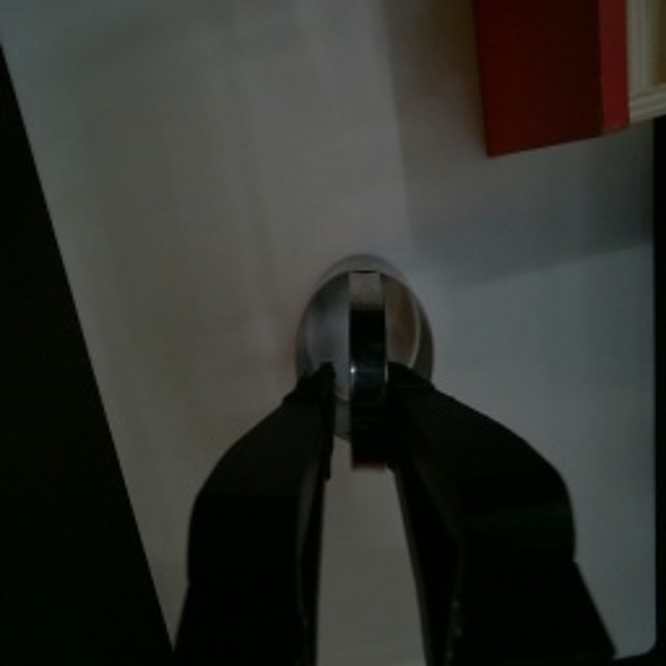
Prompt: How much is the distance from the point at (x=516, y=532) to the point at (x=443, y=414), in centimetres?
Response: My estimate is 3.0 cm.

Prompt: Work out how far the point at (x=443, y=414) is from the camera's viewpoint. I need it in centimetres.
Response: Maybe 9.8 cm.

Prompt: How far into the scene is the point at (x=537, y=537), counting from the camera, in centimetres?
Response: Roughly 7.1 cm.

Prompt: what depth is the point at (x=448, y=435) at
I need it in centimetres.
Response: Roughly 9.0 cm from the viewpoint.

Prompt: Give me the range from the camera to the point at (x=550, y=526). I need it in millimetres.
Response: 71 mm, roughly.

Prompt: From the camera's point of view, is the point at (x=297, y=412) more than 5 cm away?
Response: yes

